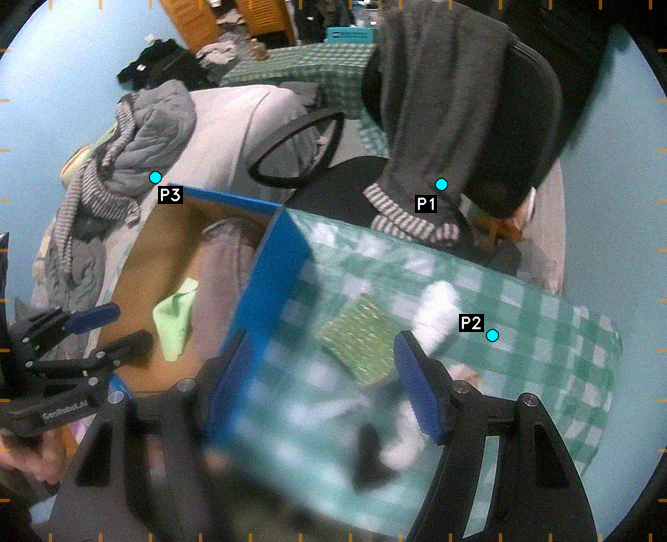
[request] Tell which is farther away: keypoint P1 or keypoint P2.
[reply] keypoint P1
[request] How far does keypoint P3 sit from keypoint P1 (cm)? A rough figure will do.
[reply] 110cm
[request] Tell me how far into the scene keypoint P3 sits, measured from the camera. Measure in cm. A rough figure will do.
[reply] 91cm
